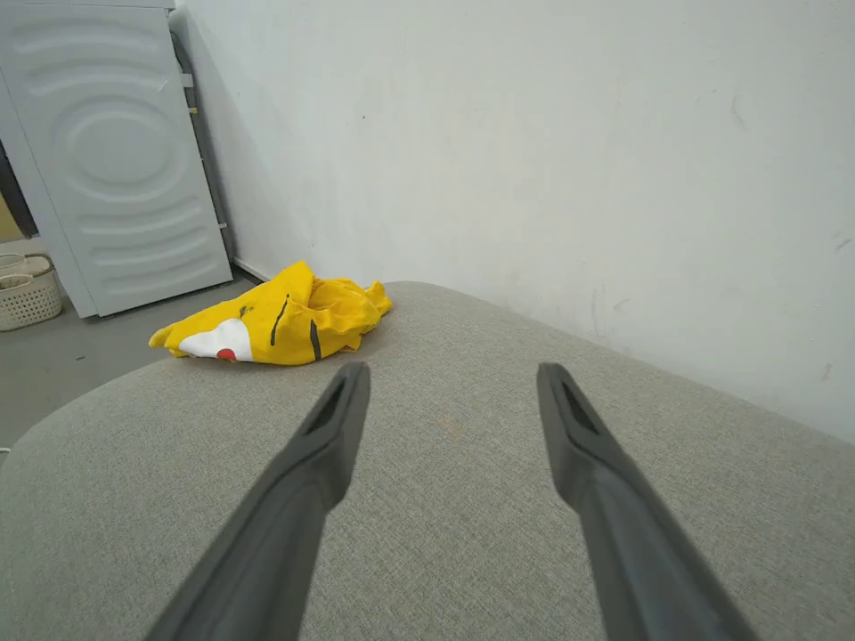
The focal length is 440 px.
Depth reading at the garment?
Roughly 40.3 centimetres
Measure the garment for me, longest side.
Roughly 23.5 centimetres
